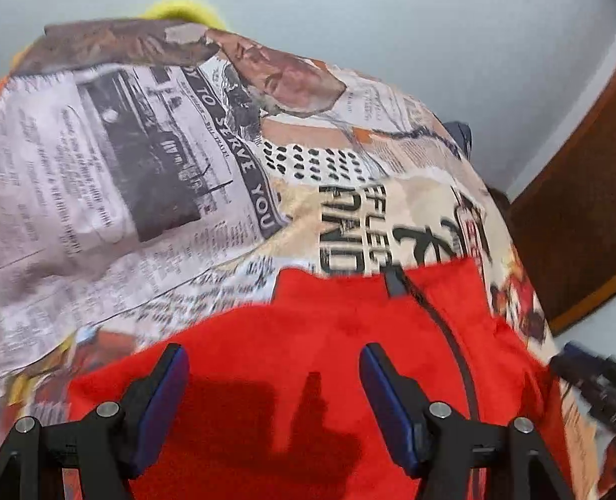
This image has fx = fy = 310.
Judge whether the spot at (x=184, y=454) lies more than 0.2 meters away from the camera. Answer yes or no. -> no
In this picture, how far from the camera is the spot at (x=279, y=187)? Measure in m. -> I'd estimate 0.297 meters.
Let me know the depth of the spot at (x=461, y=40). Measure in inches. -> Estimated at 37.2 inches.
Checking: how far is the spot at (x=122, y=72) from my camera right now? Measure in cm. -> About 20.7 centimeters from the camera.
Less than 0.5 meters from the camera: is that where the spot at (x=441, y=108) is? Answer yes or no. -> no
